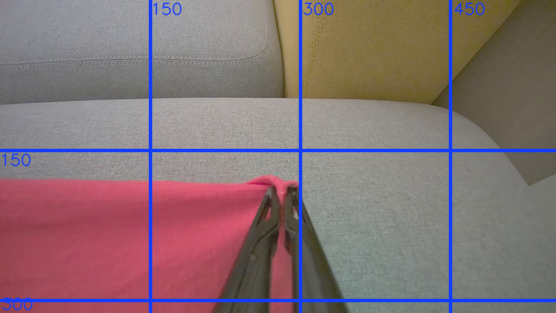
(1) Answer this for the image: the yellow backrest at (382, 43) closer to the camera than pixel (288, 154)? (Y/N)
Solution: N.
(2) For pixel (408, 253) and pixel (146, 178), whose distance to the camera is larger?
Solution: Pixel (146, 178).
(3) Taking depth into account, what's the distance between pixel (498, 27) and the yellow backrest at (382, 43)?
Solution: Around 16.8 cm.
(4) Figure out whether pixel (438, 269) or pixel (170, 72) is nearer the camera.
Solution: Pixel (438, 269).
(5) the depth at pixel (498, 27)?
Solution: Around 28.3 cm.
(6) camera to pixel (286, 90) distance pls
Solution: Around 41.2 cm.
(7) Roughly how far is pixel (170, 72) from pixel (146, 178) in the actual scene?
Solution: Around 25.3 cm.
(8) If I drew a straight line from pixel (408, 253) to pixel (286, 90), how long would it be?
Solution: Around 34.4 cm.
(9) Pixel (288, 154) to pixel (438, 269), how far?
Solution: Around 15.4 cm.
